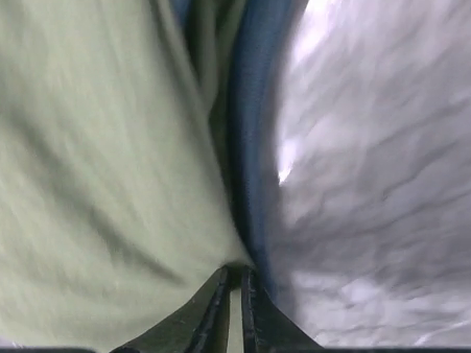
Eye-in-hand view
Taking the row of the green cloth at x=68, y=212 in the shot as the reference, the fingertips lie below it.
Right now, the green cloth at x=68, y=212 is 2.9 inches from the gripper tips.
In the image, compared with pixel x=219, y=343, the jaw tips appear higher.
